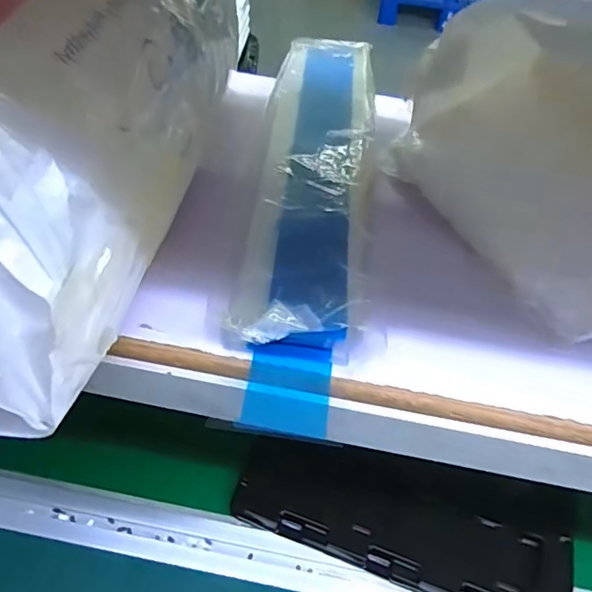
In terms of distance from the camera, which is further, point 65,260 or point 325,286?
point 325,286

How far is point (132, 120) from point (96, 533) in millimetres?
341

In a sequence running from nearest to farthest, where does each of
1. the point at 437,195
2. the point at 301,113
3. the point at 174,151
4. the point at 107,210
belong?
the point at 107,210
the point at 174,151
the point at 437,195
the point at 301,113

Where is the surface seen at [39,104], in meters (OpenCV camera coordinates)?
(-0.099, -0.074, 0.210)

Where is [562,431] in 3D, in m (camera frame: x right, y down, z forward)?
(0.135, 0.068, 0.275)

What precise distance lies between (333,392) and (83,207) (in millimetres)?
148

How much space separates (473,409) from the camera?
277 mm

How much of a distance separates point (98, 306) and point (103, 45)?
0.115 m

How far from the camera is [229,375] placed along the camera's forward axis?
28.1 centimetres

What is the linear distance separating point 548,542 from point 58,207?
17.78 inches

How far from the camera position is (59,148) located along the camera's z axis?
21.0 cm

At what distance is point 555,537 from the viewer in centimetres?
45.2

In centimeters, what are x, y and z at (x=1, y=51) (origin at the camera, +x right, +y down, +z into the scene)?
(-11.3, -9.3, 20.7)

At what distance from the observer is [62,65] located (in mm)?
223

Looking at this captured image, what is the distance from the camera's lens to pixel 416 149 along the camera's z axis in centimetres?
38.1

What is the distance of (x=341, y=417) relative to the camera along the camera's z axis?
0.311 meters

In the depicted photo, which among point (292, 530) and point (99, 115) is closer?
point (99, 115)

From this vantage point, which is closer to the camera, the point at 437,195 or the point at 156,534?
the point at 437,195

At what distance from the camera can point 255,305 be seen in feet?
0.989

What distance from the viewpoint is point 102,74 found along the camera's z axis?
237 millimetres

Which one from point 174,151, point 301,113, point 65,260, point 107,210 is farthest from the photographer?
point 301,113

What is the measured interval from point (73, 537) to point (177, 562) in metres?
0.086

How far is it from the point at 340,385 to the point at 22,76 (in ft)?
0.642
